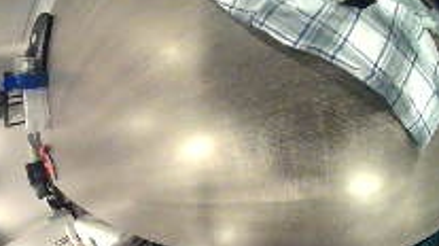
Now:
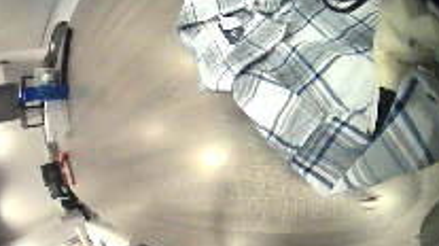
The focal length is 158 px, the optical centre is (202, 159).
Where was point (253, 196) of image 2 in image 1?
[257, 159]
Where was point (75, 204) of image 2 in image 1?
[62, 203]
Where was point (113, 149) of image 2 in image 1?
[93, 129]
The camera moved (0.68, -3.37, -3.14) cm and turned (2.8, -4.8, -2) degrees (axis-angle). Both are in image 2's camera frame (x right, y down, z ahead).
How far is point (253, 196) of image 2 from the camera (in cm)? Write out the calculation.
Same point in image 1: (257, 159)
Lens distortion: small
Corrected for the turn = (257, 159) rotated by (-2.8, 4.8, 2) degrees = (272, 169)
Parallax in y = 169 − 196 = -27 px
Pixels from centre = 169 − 159 = 10 px
Depth = (focal length × move down − pixels from centre × move ahead) / parallax = (158 × (-3.37) − 10 × (-3.14)) / (-27) = (-532.46 − (-31.4)) / (-27) = -501.06 / (-27) = 18.6 cm
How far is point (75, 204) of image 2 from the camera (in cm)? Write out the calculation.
Same point in image 1: (62, 203)
Lens distortion: too large to triangulate
Estimated depth ≈ 367.0 cm
